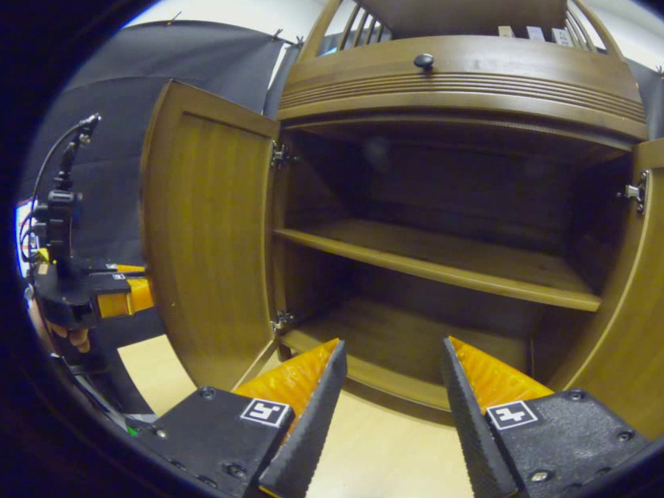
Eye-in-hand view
I want to know how far the shoe cabinet at <458, 69> is from the camera. A rough figure will do. Reply in plain English.
Answer: From the lens, the shoe cabinet at <458, 69> is about 8 in away.
Which is nearest the camera out of the flat shelf at <442, 258> and the small round knob at <424, 62>? Reply in plain English.
Answer: Between the small round knob at <424, 62> and the flat shelf at <442, 258>, the nearer to the camera turns out to be the small round knob.
Say which is more distant from the camera: the point at <521, 151> or the point at <330, 321>. Reply in plain English.
Answer: Comparing how far the point at <521, 151> and the point at <330, 321> are from the camera, the farther is the point at <330, 321>.
please estimate depth for the point at <469, 265>
A rough figure will do. Reply in plain English.
Answer: The point at <469, 265> appears at a camera distance of 13 in.
